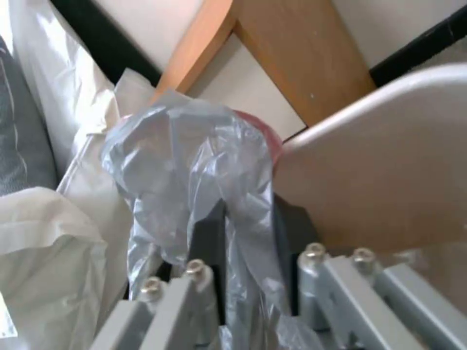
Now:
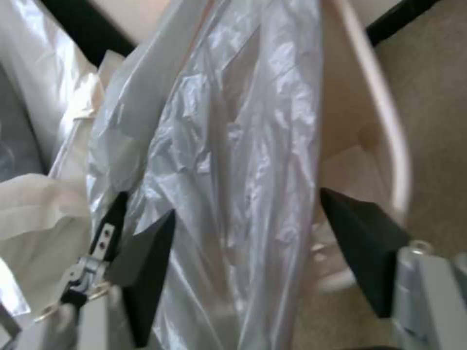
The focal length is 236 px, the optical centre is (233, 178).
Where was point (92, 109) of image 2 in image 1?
[105, 125]
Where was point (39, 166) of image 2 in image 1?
[51, 179]
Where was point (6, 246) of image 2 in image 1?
[1, 262]
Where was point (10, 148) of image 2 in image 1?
[24, 159]
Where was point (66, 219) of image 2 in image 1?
[66, 238]
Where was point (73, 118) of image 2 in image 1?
[86, 134]
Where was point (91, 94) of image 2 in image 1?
[105, 111]
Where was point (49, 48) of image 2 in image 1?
[69, 65]
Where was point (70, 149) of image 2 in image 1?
[81, 164]
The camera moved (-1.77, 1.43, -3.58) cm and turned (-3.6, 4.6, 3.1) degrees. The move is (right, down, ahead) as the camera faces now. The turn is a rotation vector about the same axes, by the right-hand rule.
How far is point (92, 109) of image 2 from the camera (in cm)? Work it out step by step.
Same point in image 1: (105, 125)
Lens distortion: small, but non-square pixels can throw off triangulation
Depth: about 57.5 cm
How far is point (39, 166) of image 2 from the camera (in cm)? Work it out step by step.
Same point in image 1: (51, 179)
Lens distortion: small
With the camera's turn undone = (51, 179) rotated by (3.6, -4.6, -3.1) degrees = (19, 175)
Parallax in x = 19 - 39 = -20 px
Pixels from centre = 19 - 233 = -214 px
Depth = (focal length * move right - pixels from centre * move ahead) / parallax = (236 * (-1.77) - (-214) * (-3.58)) / (-20) = (-417.72 - 766.12) / (-20) = -1183.84 / (-20) = 59.2 cm
